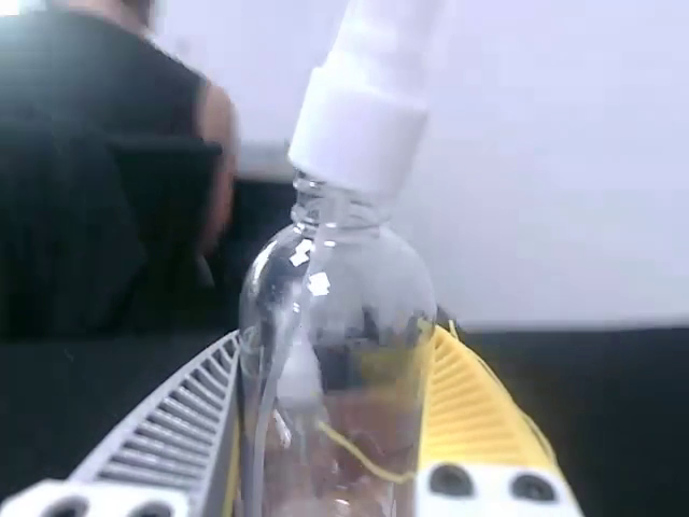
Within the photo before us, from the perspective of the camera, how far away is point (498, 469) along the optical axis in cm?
7.8

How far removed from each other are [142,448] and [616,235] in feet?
2.973

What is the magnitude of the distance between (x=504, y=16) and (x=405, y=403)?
119.2cm

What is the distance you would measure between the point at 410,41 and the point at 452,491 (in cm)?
7.2

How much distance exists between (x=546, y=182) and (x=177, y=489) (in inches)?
39.98

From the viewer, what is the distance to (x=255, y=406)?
0.336 feet

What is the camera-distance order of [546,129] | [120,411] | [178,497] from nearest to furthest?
[178,497] → [120,411] → [546,129]

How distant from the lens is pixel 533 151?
39.54 inches

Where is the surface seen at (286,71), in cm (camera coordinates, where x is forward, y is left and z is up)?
(175.3, 16.0, 64.2)

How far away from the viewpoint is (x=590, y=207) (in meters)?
0.878

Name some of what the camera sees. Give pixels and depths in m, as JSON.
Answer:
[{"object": "held bottle", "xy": [335, 303], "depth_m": 0.095}]

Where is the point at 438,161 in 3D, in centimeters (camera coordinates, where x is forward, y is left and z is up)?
(132.6, -28.9, 24.5)

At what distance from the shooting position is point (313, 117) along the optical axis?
0.087m

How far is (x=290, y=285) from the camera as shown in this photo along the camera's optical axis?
0.319 feet

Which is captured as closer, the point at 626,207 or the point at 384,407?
the point at 384,407

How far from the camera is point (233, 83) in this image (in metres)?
1.785

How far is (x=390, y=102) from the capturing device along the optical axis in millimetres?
82
